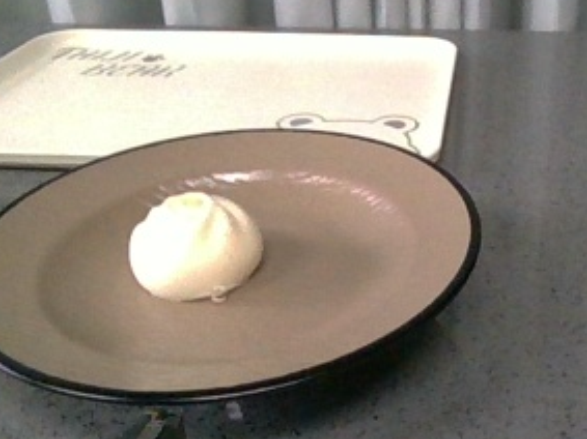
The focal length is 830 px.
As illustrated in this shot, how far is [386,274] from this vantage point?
0.369 meters

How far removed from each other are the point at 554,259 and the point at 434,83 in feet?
0.906

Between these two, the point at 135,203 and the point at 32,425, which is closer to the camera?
the point at 32,425

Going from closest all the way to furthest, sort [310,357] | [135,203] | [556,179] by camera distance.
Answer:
[310,357] < [135,203] < [556,179]

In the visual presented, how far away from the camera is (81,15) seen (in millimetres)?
868

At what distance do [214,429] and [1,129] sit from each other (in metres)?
0.378

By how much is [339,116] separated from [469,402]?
1.056 feet

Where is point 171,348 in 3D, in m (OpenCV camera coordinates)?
(-0.048, 0.052, 0.341)

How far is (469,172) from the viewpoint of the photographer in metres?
0.524

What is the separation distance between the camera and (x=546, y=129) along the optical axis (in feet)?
1.906

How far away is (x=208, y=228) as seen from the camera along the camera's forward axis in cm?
37.0

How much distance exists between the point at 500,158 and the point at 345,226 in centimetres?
17.4

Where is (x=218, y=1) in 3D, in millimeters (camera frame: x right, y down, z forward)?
(-70, -214, 838)

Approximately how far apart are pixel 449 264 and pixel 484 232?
0.119 m

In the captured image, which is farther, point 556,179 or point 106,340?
point 556,179

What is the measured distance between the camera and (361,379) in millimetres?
351

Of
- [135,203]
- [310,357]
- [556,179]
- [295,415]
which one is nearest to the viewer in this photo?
[310,357]

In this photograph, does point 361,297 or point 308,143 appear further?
point 308,143

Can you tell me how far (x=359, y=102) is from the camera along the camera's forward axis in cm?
63.6

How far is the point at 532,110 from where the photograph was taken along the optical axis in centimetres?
61.7

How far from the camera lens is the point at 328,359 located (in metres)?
0.293

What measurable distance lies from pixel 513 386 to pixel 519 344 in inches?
1.16

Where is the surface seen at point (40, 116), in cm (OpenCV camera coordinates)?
(-18.3, -7.5, 65.2)
